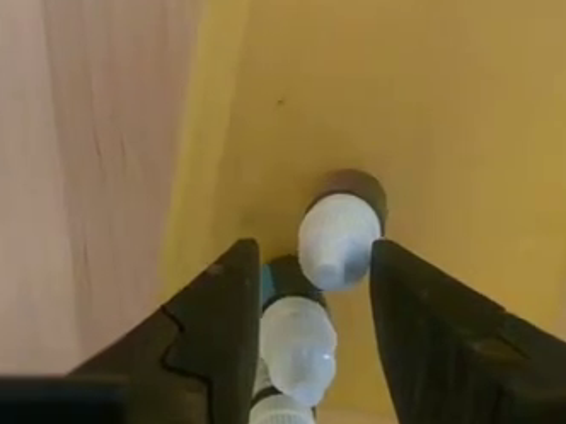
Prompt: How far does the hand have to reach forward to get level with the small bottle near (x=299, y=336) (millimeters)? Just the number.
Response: 6

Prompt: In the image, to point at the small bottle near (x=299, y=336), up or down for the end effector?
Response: down

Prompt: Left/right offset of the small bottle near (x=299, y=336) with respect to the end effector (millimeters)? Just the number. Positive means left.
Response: +3

